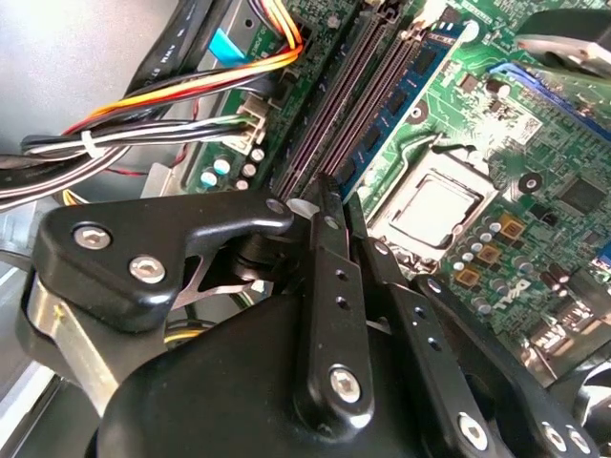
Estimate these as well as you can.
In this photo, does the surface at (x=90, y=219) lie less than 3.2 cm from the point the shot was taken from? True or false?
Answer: false
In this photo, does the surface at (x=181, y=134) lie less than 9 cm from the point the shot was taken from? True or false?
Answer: false
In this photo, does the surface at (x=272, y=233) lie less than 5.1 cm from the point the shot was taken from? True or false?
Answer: false
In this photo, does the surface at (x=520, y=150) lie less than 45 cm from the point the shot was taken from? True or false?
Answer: true
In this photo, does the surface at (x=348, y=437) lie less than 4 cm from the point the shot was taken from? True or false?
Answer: false
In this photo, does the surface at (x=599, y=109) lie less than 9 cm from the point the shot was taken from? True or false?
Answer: false
